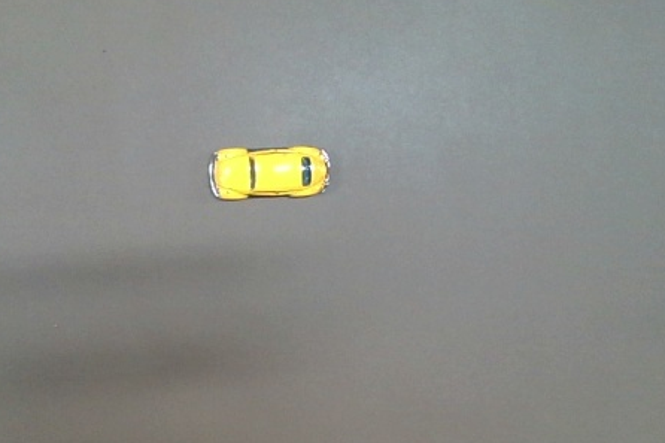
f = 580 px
1. Hey, how wide's the small beetle car?
A: 22mm B: 41mm C: 12mm
B
2. The small beetle car is how far from the camera?
A: 517mm B: 872mm
A
3. Before I go further, how long is the small beetle car?
A: 53mm B: 110mm
B
